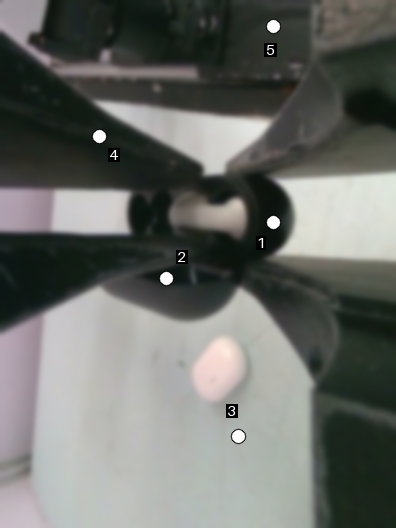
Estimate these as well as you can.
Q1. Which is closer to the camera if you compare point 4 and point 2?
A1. point 4

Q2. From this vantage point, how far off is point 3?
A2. roughly 16.2 inches

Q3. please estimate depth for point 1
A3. roughly 4.5 inches

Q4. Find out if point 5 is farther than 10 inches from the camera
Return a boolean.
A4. true

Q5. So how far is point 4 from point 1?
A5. roughly 2.1 inches

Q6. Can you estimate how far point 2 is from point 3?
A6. roughly 12.9 inches

